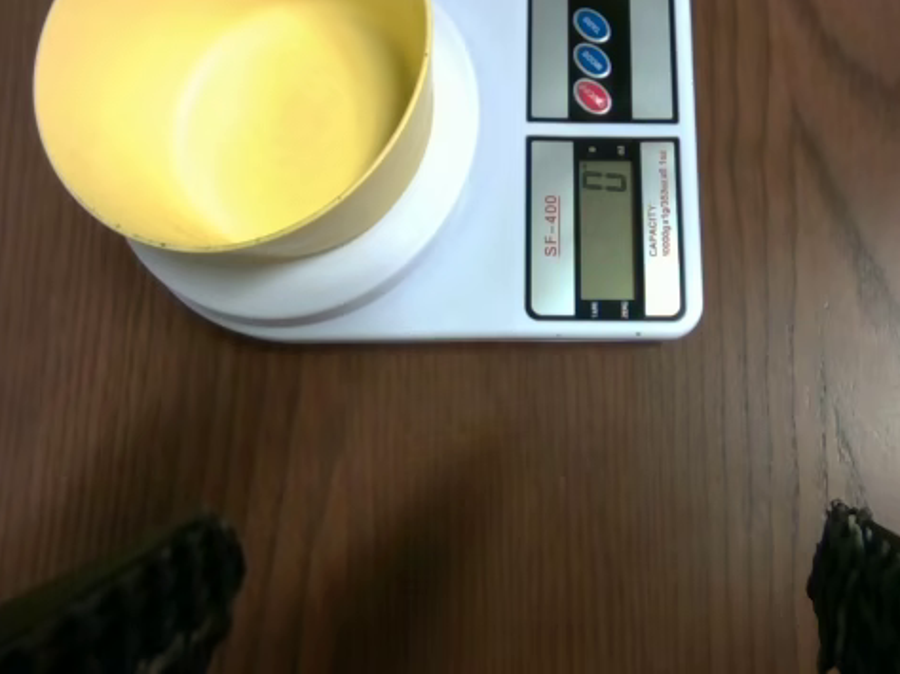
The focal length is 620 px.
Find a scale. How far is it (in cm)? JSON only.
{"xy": [532, 245], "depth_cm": 21.8}
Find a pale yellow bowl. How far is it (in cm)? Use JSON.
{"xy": [236, 101], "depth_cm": 21.8}
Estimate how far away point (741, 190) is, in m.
0.234
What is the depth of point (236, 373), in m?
0.244
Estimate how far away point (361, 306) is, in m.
0.214
